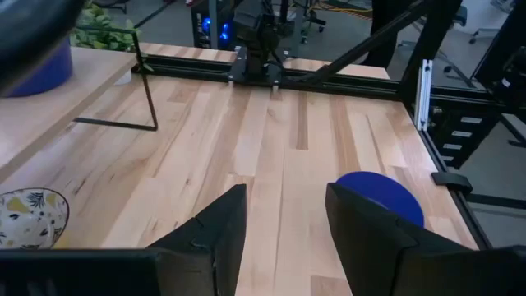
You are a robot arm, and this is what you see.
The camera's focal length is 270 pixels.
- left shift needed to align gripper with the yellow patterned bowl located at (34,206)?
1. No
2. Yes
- 2
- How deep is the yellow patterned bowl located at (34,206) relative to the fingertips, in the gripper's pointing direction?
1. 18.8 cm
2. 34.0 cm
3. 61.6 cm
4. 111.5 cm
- 1
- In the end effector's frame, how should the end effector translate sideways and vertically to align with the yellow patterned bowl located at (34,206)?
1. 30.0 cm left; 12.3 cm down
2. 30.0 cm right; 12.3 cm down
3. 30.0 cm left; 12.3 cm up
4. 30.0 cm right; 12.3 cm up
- 1
